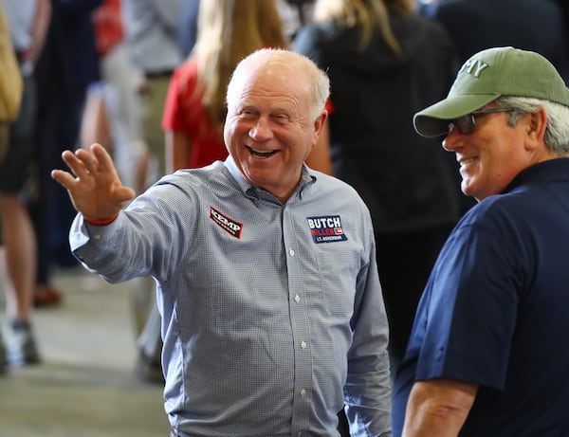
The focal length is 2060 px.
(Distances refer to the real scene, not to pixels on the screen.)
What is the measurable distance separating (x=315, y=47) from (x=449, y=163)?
1.17 m

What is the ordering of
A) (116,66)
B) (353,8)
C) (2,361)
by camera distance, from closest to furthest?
1. (353,8)
2. (2,361)
3. (116,66)

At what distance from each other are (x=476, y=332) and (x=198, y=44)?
3.35 m

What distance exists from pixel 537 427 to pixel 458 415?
18cm

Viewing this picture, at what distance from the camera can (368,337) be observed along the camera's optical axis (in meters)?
4.76

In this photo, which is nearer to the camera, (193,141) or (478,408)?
(478,408)

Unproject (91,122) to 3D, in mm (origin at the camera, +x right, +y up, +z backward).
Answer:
(-1576, 782, -16797)

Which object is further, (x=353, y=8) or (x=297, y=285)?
(x=353, y=8)

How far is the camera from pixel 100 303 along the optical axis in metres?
12.5

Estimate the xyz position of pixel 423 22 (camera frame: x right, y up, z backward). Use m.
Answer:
(0.51, 0.73, -7.60)

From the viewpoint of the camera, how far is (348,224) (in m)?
4.61

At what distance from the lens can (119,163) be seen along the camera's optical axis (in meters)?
18.0

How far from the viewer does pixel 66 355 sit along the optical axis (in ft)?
33.3

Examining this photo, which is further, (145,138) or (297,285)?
(145,138)

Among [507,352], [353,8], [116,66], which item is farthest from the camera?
[116,66]

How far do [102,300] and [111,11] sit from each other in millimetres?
2449

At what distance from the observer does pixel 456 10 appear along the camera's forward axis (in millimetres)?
8336

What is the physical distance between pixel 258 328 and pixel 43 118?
22.8 feet

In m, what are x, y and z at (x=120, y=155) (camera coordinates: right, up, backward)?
(-1.31, 0.50, -16.52)

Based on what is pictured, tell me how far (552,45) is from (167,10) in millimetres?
2152

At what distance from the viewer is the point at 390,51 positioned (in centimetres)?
723

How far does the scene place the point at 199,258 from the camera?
422 cm

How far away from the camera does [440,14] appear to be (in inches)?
330
